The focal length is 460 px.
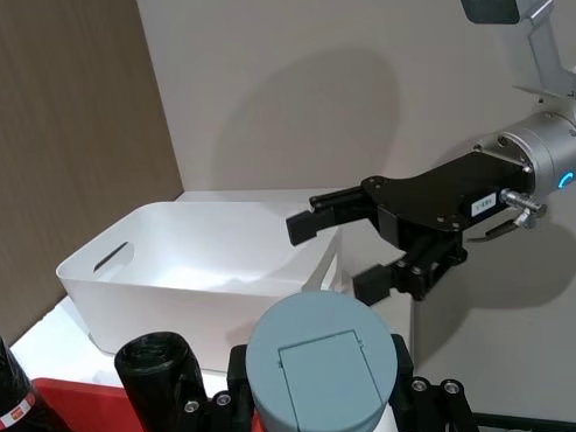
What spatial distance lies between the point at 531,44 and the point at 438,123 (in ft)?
1.759

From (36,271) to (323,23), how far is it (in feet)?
1.887

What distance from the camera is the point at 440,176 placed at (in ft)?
0.981

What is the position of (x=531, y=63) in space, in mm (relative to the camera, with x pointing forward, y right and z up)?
(278, 151, 95)

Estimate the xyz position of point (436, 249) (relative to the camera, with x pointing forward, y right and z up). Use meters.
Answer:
(0.244, 0.080, -0.018)

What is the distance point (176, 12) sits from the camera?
808mm

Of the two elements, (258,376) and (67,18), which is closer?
(258,376)

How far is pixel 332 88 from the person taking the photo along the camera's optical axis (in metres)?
0.802

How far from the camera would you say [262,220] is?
0.614 m

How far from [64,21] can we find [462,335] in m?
0.956

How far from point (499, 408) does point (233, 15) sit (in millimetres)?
1038

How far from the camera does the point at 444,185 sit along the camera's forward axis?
0.947 feet

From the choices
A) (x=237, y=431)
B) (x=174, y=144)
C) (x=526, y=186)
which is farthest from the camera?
(x=174, y=144)

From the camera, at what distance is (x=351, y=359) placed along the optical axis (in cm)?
15.6

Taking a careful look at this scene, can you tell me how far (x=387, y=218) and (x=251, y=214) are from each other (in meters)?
0.352

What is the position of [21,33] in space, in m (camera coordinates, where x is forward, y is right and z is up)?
(0.601, -0.349, 0.239)

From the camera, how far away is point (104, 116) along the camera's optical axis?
2.473 feet

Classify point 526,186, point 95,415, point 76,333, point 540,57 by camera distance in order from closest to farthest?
1. point 540,57
2. point 526,186
3. point 95,415
4. point 76,333

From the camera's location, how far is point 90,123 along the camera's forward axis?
72.6cm

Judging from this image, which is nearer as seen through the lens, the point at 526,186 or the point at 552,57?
the point at 552,57

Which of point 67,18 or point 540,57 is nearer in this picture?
point 540,57

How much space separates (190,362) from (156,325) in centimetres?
20.7

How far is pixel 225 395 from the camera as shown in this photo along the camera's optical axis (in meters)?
0.159
